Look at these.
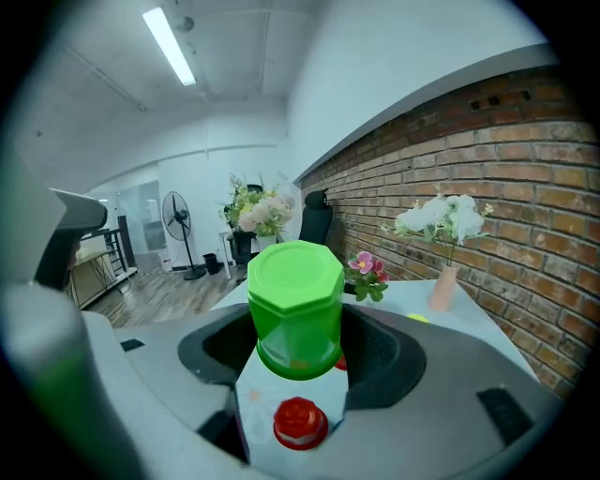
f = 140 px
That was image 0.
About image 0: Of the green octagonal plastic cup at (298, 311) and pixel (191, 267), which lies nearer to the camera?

The green octagonal plastic cup at (298, 311).

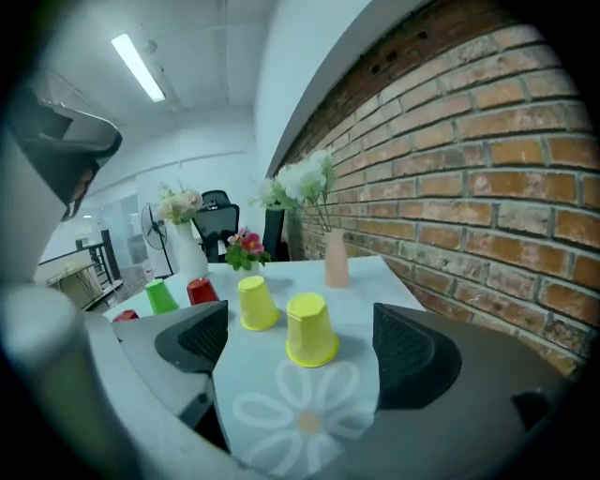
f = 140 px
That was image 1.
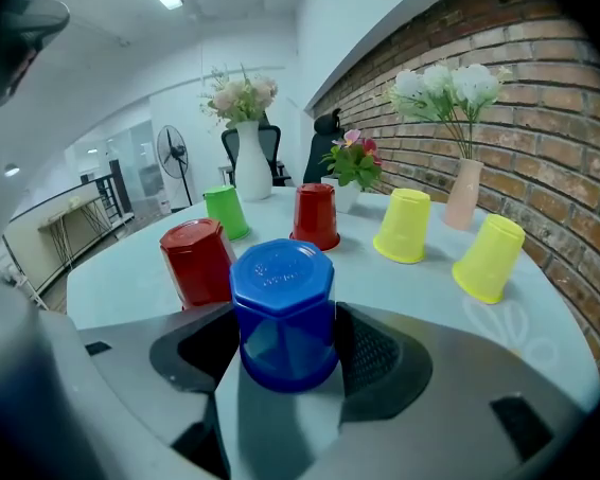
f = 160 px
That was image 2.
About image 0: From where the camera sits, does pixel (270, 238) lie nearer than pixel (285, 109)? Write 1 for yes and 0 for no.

1

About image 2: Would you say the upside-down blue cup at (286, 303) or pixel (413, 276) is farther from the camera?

Pixel (413, 276).

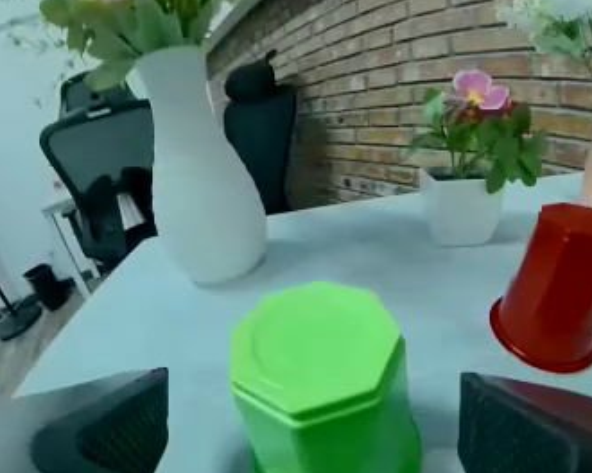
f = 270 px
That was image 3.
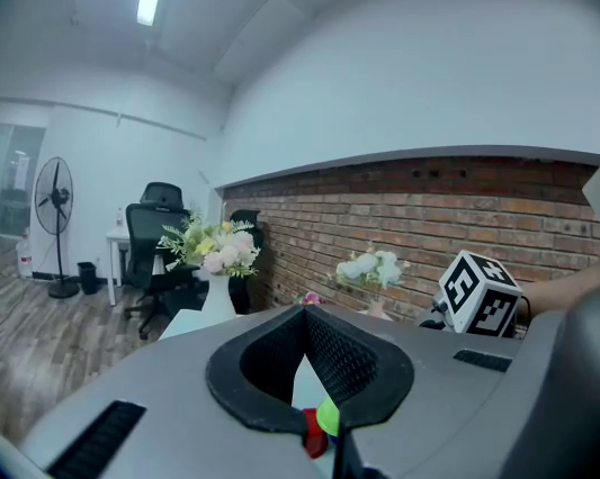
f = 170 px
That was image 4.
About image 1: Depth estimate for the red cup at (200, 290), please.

About 0.7 ft.

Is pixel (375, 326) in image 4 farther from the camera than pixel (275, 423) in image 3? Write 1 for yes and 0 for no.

1

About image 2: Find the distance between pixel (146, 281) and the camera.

About 0.5 ft.

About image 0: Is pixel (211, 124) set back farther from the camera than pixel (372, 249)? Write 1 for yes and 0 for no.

1

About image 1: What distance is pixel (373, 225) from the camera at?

About 1.5 ft.

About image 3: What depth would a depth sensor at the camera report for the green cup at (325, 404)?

About 0.2 ft.

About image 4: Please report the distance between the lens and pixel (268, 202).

About 4.6 ft.

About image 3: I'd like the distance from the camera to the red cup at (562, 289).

About 0.3 ft.

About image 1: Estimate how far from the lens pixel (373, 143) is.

About 1.2 ft.

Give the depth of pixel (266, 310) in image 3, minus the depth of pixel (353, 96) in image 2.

-2.6 ft.

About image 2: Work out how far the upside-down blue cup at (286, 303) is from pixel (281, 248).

About 0.1 ft.

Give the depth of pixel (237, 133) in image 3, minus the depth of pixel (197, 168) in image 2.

-3.2 ft.

